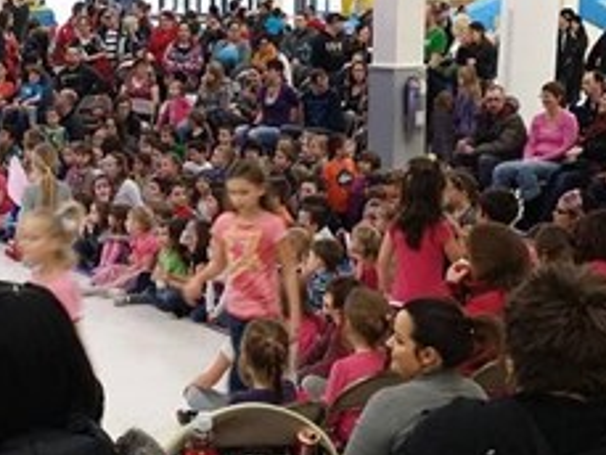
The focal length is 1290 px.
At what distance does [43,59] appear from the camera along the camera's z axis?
14583 millimetres

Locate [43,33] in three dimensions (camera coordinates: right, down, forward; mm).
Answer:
(-3098, -2327, 15164)

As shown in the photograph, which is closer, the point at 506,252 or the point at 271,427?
the point at 271,427

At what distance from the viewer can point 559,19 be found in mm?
12916

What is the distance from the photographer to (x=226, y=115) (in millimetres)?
11240

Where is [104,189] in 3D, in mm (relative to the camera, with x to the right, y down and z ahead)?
(-1296, -250, 8345)

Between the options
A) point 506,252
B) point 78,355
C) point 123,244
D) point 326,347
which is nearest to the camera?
point 78,355

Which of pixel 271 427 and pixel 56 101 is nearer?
pixel 271 427

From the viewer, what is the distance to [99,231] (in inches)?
328

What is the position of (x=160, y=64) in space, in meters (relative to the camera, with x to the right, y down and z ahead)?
(-1.56, -1.78, 14.01)

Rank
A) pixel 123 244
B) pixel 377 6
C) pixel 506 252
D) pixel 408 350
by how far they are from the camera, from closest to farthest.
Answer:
pixel 408 350, pixel 506 252, pixel 123 244, pixel 377 6

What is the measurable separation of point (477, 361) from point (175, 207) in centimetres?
447

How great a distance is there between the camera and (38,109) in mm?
12138

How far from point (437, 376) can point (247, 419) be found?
1.47 feet

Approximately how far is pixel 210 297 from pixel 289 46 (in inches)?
356

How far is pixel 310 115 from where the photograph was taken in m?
11.2

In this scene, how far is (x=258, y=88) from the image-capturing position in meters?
11.2

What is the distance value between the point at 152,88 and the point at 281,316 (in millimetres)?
7342

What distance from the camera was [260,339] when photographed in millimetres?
4192

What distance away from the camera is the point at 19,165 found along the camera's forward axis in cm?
865

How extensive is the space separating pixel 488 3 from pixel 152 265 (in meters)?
10.5

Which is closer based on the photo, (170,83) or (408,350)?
(408,350)

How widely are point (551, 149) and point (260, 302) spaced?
440 cm
